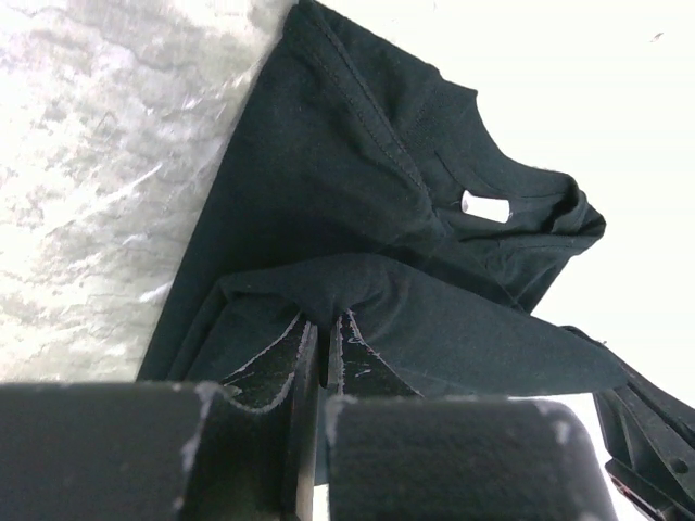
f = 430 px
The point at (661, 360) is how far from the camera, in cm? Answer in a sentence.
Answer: The depth of the point at (661, 360) is 54.3 centimetres.
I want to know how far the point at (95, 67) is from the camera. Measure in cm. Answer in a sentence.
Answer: Along the camera's viewing axis, the point at (95, 67) is 12.1 centimetres out.
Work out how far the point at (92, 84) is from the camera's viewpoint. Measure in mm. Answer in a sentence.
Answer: The point at (92, 84) is at a depth of 122 millimetres.
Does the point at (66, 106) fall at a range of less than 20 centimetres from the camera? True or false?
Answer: True.
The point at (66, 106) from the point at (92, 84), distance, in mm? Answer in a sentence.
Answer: The actual distance between the point at (66, 106) and the point at (92, 84) is close to 10 millimetres.
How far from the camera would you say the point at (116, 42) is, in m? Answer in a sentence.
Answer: The point at (116, 42) lies at roughly 0.120 metres from the camera.
